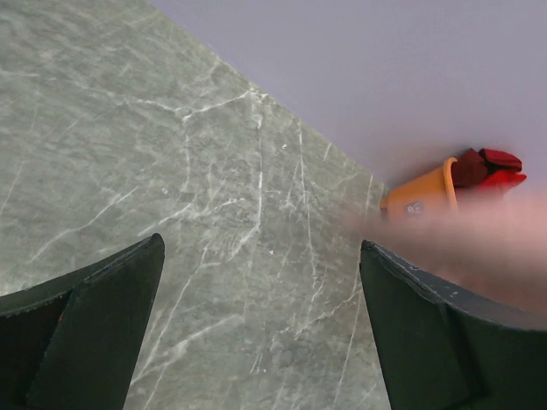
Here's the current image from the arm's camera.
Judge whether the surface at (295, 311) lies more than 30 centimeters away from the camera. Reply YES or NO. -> YES
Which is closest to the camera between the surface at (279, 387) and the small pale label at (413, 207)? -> Looks like the surface at (279, 387).
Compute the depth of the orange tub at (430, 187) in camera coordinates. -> It's about 68.1 centimeters away.
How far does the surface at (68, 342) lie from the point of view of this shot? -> I'd say 8.2 centimeters.
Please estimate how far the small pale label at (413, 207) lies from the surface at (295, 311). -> Best guess: 35.1 centimeters.
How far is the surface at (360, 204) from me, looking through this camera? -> 71.7 centimeters or so.
